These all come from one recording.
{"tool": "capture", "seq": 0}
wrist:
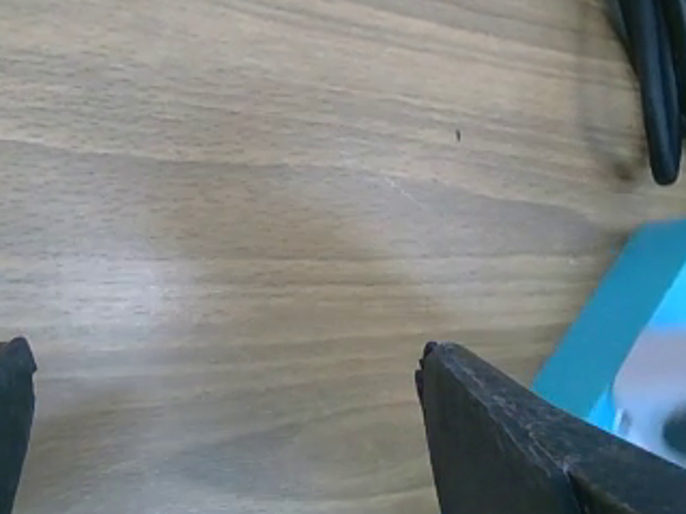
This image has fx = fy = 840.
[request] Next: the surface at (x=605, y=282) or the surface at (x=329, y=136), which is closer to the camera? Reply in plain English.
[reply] The surface at (x=329, y=136), I think.
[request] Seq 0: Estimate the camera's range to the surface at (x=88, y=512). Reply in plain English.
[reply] About 195 mm.
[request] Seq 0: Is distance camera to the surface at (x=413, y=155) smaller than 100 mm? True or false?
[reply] false
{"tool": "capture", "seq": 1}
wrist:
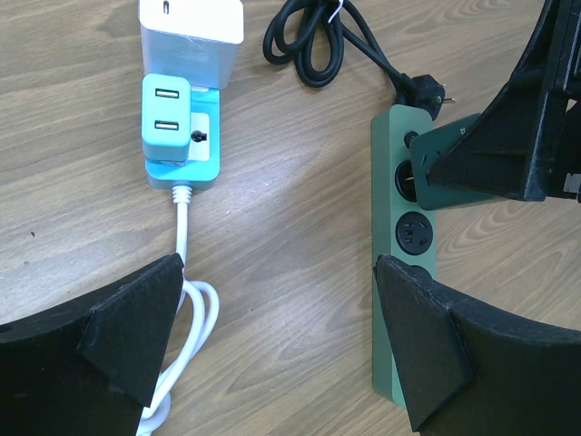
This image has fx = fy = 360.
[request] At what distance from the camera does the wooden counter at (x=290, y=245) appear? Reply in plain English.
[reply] 289 mm.
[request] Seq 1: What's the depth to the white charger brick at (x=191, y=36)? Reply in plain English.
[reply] Estimated at 192 mm.
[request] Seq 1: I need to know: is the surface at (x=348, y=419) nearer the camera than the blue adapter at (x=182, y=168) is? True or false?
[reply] false
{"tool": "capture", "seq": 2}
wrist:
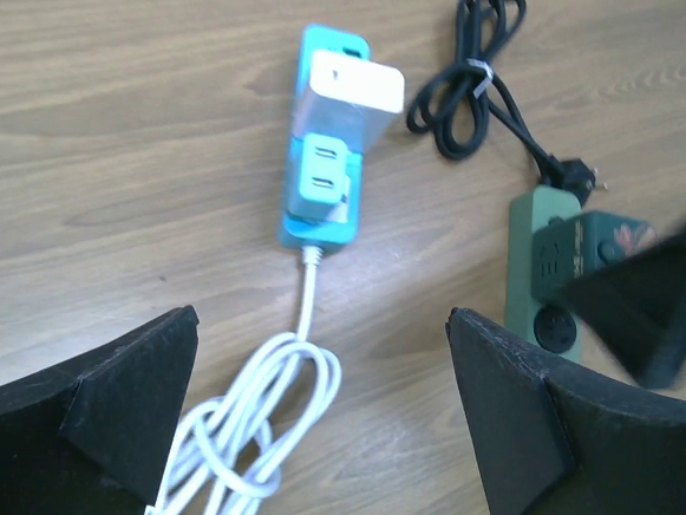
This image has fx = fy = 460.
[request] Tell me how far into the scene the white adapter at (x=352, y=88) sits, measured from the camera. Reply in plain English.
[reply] 265 mm.
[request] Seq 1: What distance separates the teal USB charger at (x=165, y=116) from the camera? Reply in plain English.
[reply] Somewhere near 192 mm.
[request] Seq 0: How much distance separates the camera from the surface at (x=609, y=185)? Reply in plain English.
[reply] 310 mm, roughly.
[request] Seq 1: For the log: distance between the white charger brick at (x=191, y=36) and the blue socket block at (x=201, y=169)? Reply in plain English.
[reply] approx 81 mm
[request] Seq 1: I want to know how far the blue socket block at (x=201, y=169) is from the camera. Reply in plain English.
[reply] 240 mm or so.
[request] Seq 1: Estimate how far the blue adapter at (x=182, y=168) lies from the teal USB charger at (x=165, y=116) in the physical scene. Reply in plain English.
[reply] About 49 mm, straight-line.
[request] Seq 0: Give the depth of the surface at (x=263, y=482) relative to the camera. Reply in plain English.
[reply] 221 mm, roughly.
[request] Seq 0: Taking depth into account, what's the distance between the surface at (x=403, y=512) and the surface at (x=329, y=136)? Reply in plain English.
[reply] Looks like 111 mm.
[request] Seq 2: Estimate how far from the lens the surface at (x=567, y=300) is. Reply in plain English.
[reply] About 247 mm.
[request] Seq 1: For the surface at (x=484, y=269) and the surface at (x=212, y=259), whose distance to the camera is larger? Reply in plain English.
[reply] The surface at (x=484, y=269), it's more distant.
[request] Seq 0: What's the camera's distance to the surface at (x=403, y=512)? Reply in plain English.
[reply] Roughly 245 mm from the viewpoint.
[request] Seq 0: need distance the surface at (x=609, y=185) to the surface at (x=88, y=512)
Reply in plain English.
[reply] Straight line: 211 mm.
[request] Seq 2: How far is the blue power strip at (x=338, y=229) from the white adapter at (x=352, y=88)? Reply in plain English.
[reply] I get 88 mm.
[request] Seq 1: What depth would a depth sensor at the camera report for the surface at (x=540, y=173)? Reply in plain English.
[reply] About 172 mm.
